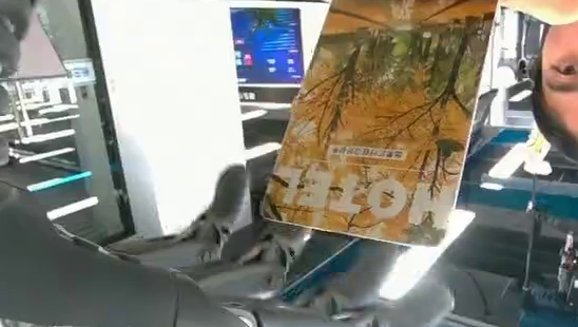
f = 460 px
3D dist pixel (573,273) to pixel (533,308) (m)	0.22
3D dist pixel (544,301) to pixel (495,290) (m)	1.13
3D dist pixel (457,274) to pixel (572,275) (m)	1.33
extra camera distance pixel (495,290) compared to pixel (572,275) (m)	1.13
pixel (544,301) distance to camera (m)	1.76
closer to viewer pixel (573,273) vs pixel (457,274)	pixel (573,273)
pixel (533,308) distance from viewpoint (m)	1.78
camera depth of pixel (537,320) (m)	1.75
